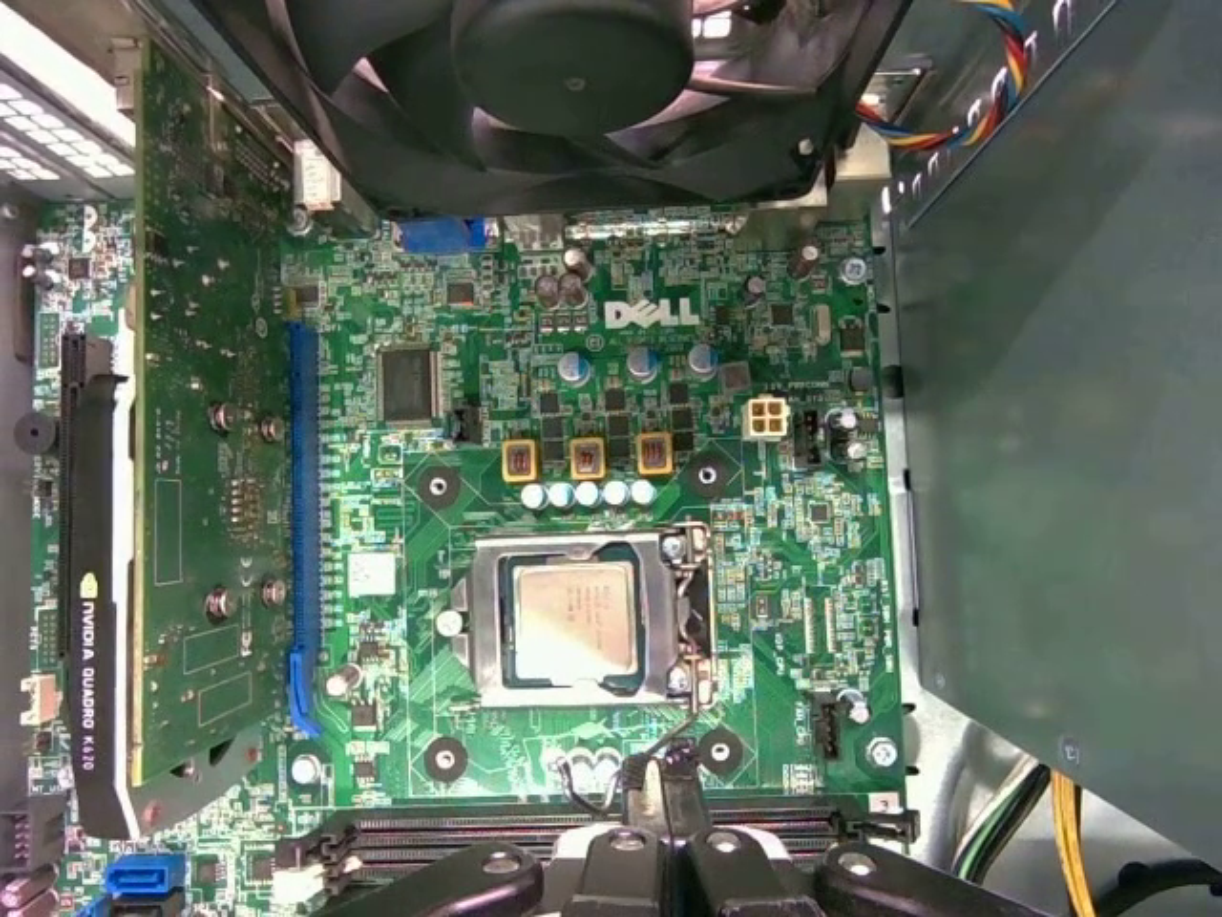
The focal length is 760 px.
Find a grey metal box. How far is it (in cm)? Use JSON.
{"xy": [1051, 480], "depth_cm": 14.2}
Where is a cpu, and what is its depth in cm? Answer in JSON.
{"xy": [575, 623], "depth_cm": 20.3}
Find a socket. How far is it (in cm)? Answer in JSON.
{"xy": [501, 633], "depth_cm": 20.6}
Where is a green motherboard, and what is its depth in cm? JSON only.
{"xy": [764, 575], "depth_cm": 20.8}
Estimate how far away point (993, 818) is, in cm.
19.1
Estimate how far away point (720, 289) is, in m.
0.213
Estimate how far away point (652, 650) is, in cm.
20.3
